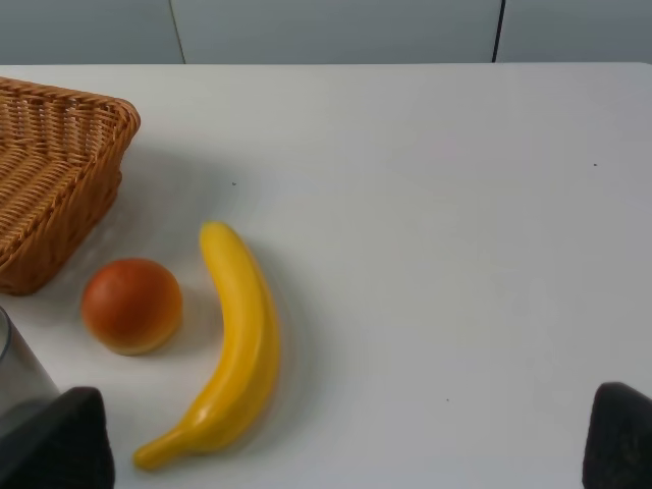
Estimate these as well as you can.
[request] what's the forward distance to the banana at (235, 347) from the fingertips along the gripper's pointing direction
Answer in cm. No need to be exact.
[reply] 23 centimetres.
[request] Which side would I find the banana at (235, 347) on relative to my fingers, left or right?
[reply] Left.
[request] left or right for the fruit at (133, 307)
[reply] Left.
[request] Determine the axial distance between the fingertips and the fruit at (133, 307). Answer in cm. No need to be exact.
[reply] 26 centimetres.
